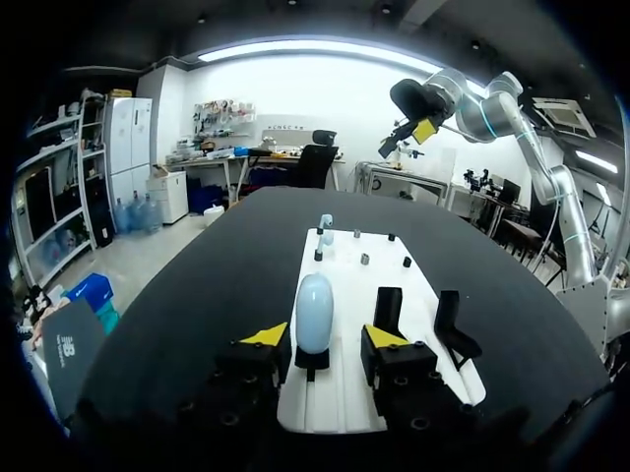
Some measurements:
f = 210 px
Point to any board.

[345, 266]

